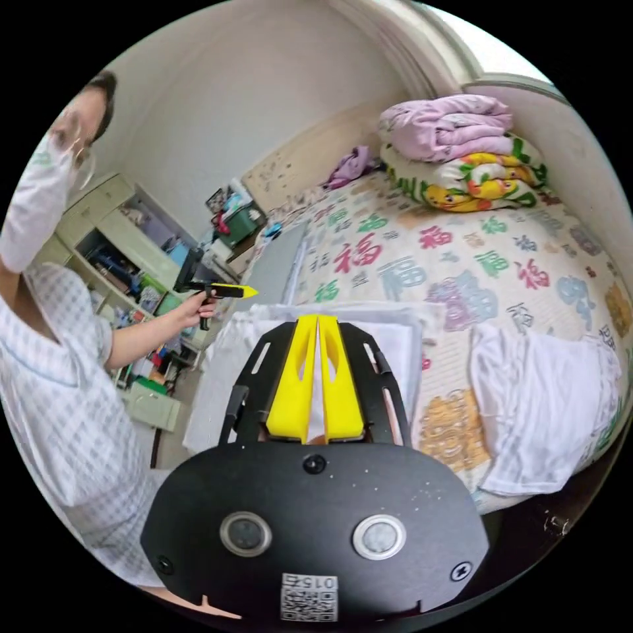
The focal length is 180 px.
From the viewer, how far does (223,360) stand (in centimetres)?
91.8

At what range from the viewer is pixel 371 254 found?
2.374ft

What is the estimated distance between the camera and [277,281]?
1.067 m

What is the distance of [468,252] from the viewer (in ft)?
1.564

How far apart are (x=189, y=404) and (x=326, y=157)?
10.794 ft

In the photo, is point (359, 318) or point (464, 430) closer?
point (464, 430)

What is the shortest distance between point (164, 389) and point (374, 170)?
365.8 cm

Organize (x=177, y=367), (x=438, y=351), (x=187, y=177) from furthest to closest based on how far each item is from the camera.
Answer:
(x=177, y=367)
(x=187, y=177)
(x=438, y=351)

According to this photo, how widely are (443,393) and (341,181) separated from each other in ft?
6.095

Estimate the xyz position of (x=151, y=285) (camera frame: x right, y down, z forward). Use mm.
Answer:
(-2374, -510, 1995)

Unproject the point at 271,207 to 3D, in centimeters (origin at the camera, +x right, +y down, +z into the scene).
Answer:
(-55.8, -139.2, 197.8)

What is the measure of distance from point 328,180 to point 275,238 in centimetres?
88.0

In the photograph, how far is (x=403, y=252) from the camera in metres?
0.630

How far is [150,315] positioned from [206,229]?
1491 mm

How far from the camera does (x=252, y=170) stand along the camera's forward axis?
1.671 meters

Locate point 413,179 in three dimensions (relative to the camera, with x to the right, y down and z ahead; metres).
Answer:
(0.469, -0.685, 0.667)

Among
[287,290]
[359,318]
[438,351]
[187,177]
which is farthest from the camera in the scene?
[187,177]

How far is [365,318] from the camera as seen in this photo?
523mm

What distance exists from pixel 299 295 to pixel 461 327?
0.675 m

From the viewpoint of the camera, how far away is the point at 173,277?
225.2cm

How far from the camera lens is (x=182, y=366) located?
7.954 feet

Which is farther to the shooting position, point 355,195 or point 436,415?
point 355,195

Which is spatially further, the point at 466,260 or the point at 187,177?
the point at 187,177
